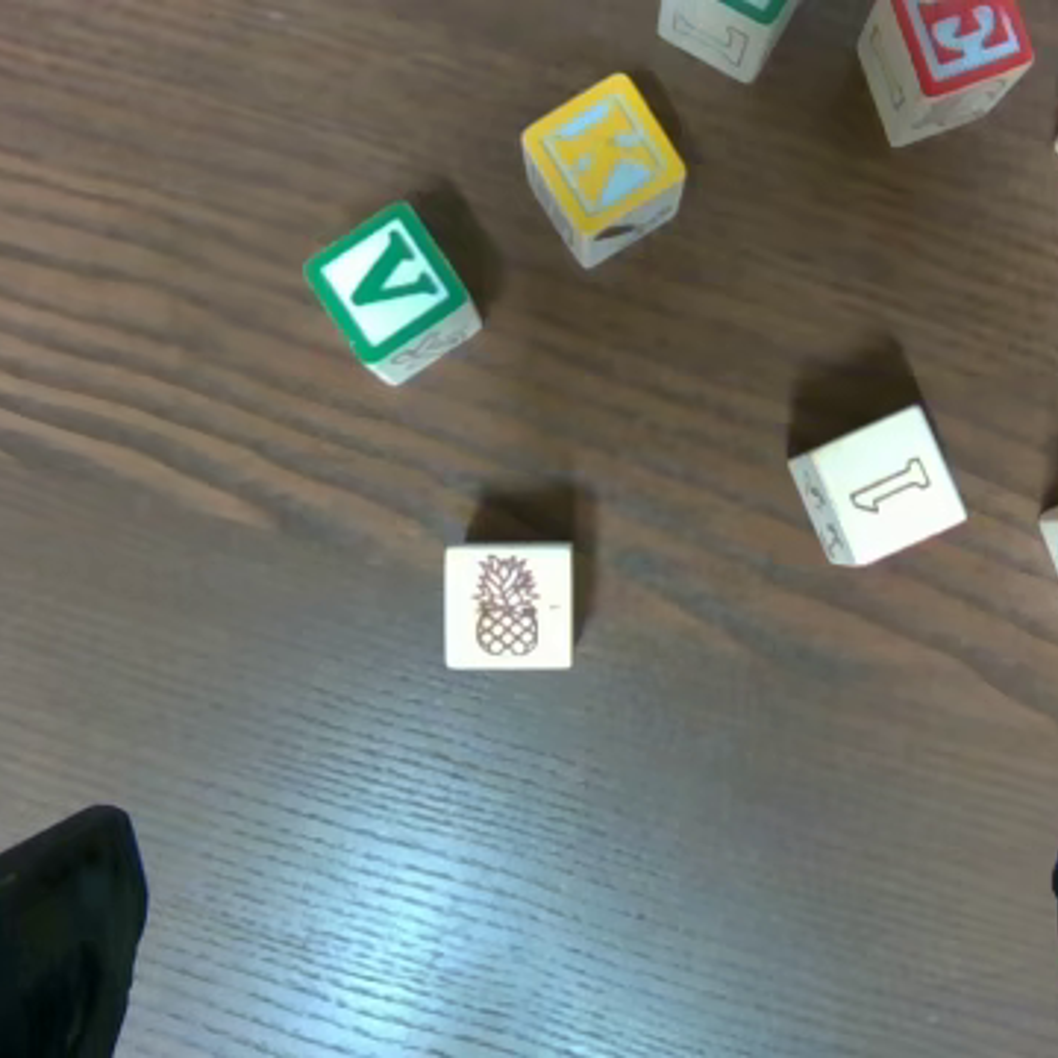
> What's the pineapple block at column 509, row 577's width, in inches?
1.2 in
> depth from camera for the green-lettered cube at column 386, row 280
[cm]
22.8 cm
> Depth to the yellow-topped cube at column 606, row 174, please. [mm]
229 mm
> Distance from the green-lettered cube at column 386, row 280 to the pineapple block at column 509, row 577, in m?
0.077 m
